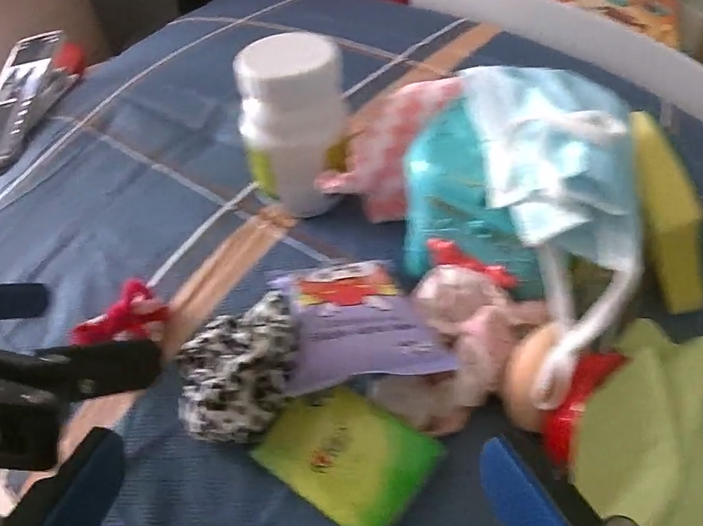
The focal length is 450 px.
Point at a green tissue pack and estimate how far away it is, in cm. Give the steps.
Location: (350, 465)
Endpoints: (311, 505), (381, 406)
Size in pixels = sqrt((381 - 311)^2 + (505 - 406)^2) = 121 px
True size ≈ 4.6 cm
Depth = focal length * true size / size in pixels = 450 * 4.6 / 121 = 17.1 cm
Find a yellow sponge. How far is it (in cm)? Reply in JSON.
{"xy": [666, 212], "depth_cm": 13.6}
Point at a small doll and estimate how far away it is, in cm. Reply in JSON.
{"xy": [472, 343], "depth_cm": 17.1}
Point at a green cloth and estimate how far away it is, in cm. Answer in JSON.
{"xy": [649, 446], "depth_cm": 14.1}
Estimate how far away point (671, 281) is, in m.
0.169
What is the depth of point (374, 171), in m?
0.208
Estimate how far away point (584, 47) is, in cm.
35.7
